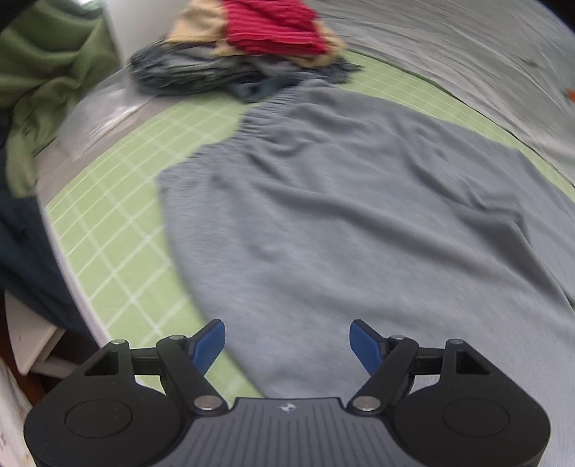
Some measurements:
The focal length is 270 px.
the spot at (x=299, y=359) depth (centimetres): 17.8
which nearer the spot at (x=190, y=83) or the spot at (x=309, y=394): spot at (x=309, y=394)
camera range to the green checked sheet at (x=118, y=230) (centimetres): 24.5
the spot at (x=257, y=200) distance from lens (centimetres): 24.6
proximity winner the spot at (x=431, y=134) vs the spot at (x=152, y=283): spot at (x=152, y=283)
